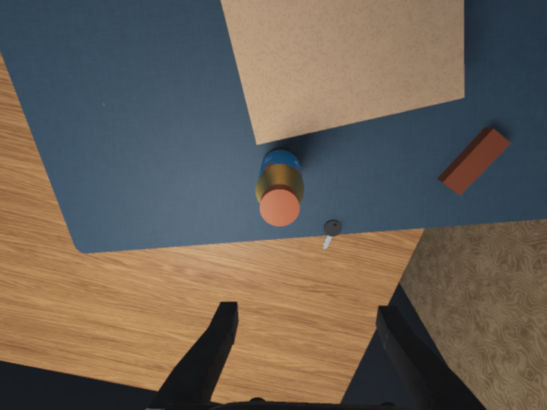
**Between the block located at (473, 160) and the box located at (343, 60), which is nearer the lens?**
the box

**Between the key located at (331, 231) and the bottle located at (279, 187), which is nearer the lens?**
the bottle

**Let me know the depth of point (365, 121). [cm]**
33 cm, roughly.

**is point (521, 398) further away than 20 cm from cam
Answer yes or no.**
Yes

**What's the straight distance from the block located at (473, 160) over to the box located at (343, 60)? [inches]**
approx 7 in

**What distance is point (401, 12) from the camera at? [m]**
Roughly 0.24 m.

